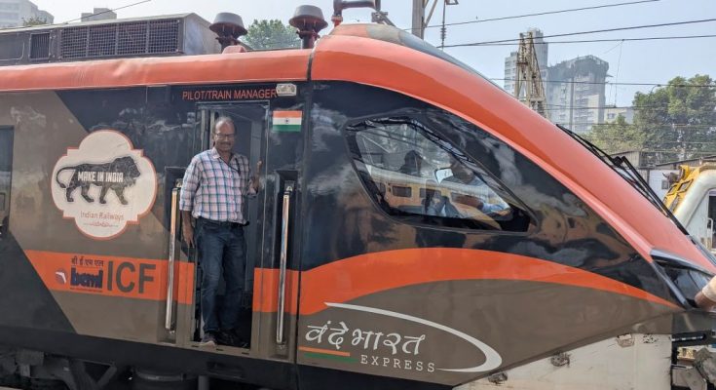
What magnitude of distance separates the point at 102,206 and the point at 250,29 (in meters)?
35.4

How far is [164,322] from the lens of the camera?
3496 millimetres

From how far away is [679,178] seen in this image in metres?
10.0

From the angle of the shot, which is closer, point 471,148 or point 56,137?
point 471,148

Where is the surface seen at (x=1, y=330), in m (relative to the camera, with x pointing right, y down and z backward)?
(-2.68, 1.01, -3.99)

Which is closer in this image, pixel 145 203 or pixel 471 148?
pixel 471 148

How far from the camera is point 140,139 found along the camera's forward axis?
11.9ft

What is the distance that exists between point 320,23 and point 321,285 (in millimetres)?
2056

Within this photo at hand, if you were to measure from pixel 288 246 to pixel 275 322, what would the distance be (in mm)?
477

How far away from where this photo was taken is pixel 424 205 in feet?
10.0

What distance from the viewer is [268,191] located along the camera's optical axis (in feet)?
10.9

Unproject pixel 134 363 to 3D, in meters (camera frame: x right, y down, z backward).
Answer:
(-1.52, 1.15, -3.63)

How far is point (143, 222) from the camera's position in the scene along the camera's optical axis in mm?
3553

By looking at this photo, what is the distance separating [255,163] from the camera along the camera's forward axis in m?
3.68

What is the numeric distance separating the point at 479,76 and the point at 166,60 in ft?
6.91

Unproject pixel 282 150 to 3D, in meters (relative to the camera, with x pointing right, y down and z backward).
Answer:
(-0.47, -0.28, -3.31)

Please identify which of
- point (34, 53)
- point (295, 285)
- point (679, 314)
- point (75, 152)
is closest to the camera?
point (679, 314)

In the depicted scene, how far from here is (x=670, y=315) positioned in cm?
266

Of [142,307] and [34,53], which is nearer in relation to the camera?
[142,307]

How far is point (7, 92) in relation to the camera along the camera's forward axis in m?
4.00

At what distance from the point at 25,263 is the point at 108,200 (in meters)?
0.87

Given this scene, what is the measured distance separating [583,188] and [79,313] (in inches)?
133

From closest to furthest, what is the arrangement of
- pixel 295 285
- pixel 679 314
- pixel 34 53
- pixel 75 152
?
pixel 679 314 → pixel 295 285 → pixel 75 152 → pixel 34 53
